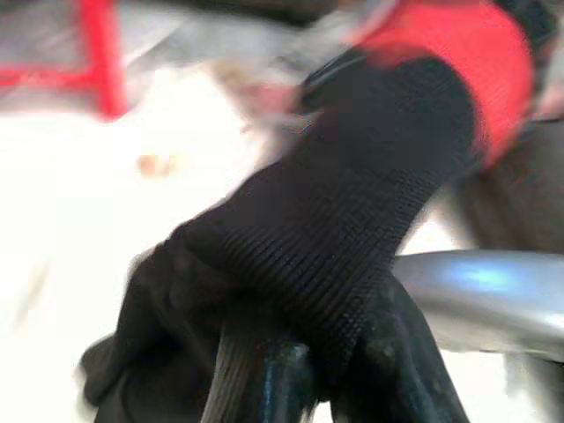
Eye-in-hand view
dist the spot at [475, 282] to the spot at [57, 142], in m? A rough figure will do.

I'd say 0.90 m.

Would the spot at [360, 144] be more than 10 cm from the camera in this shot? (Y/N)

N.

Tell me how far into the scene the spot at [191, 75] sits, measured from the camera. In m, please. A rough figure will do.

Roughly 1.06 m.

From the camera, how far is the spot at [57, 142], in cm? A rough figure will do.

It's roughly 84 cm from the lens.

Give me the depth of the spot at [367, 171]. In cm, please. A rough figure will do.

7 cm, roughly.

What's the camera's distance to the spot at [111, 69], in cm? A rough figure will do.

Approximately 79 cm.

